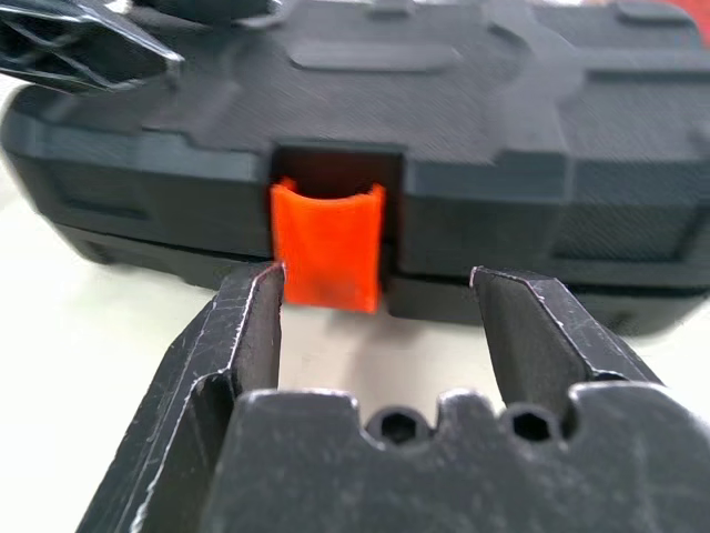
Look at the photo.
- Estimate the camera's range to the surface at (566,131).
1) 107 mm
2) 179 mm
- 1
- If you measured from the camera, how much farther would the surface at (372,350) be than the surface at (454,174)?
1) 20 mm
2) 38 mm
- 2
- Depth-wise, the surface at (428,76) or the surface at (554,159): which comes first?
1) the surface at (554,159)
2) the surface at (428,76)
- 1
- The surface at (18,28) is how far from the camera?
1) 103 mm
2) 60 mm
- 1
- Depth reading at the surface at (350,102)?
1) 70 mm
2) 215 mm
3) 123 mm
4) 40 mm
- 3
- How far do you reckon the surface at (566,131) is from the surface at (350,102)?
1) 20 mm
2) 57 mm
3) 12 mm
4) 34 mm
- 2
